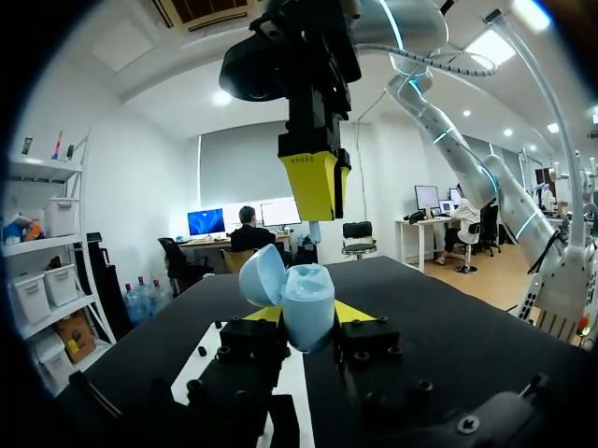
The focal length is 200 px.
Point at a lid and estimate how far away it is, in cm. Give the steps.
Pixel: (263, 275)
Endpoints: (253, 255), (274, 304)
Apparent size = sqrt((274 - 253)^2 + (304 - 255)^2) = 53 px
Physical size: about 2.7 cm
Depth = focal length * physical size / apparent size = 200 * 2.7 / 53 = 10.2 cm
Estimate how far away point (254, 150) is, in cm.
283.9
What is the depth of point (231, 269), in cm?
165.8
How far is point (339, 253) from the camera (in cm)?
285.2
